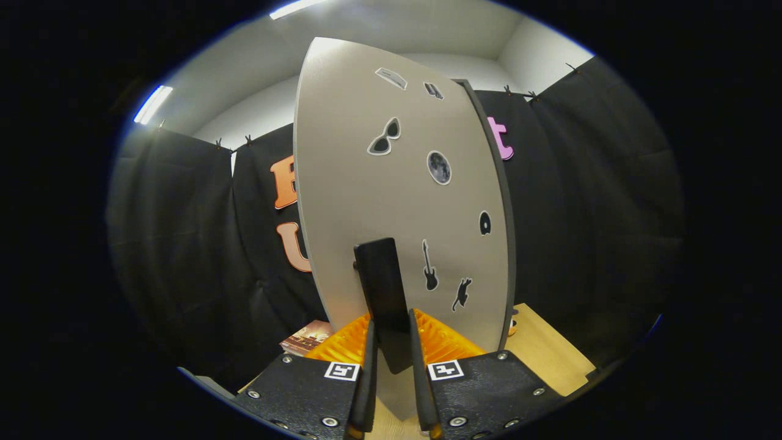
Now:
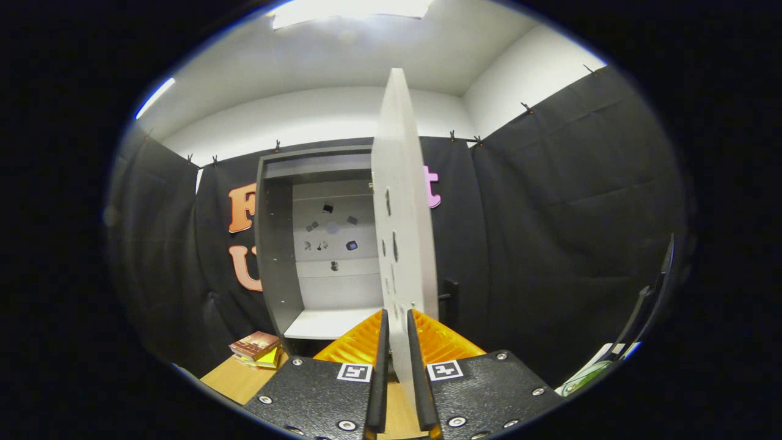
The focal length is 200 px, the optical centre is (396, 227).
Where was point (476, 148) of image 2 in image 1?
[534, 102]
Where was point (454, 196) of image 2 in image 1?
[525, 148]
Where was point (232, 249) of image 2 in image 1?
[280, 228]
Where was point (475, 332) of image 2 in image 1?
[550, 302]
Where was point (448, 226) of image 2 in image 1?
[525, 179]
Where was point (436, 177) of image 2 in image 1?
[504, 128]
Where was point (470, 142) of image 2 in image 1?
[526, 96]
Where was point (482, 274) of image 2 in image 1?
[561, 236]
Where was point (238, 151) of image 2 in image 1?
[273, 126]
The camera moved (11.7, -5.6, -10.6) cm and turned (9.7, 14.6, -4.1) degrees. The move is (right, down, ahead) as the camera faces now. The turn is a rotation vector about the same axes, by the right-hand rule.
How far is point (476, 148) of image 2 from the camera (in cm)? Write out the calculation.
Match in image 1: (534, 102)
Lens distortion: too large to triangulate
Estimated depth ≈ 110.8 cm
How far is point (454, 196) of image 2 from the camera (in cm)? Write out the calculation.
Match in image 1: (525, 148)
Lens distortion: too large to triangulate
Estimated depth ≈ 105.2 cm
